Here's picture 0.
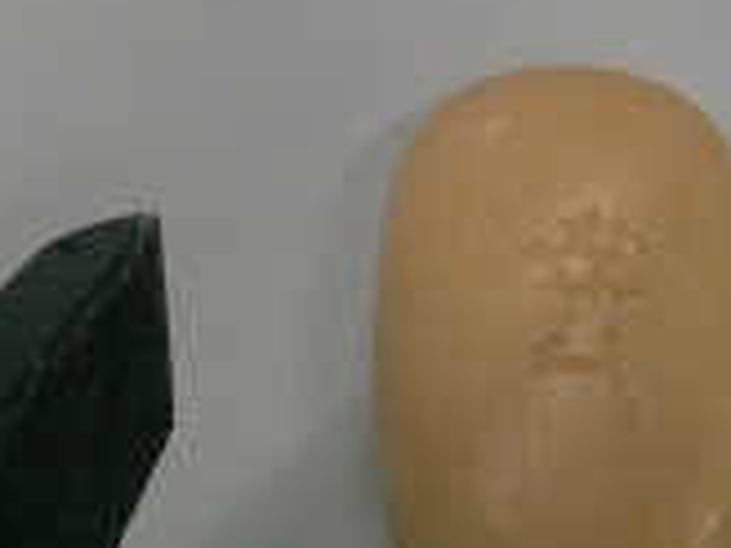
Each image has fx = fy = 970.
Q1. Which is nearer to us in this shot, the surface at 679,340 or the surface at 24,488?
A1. It looks like the surface at 24,488 is nearer.

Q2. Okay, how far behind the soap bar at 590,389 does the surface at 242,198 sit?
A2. 4.2cm farther.

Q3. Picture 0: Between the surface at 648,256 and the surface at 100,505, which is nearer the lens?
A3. The surface at 100,505 is in front.

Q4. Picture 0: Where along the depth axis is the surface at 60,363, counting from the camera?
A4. Its depth is about 7.6cm.

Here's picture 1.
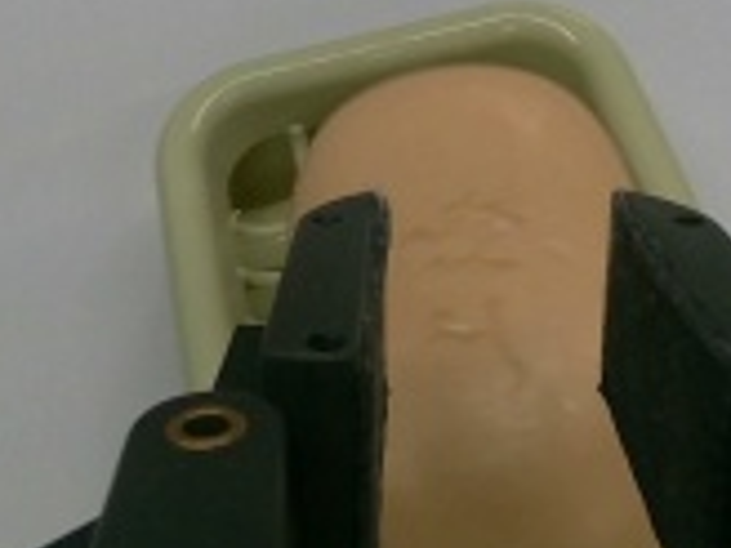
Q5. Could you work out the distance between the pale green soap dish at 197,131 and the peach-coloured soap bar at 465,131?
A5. Around 4.7cm, point to point.

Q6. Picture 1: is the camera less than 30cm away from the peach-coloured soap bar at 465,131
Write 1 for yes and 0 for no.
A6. 1

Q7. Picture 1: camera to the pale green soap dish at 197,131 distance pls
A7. About 16.9cm.

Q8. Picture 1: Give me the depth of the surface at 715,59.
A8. About 20.5cm from the camera.

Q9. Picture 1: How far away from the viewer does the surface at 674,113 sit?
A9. Estimated at 20.0cm.

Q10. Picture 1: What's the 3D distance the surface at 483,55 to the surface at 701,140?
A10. My estimate is 5.2cm.

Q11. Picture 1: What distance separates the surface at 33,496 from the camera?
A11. About 17.7cm from the camera.

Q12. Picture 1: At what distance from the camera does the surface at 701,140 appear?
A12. I'd estimate 19.6cm.

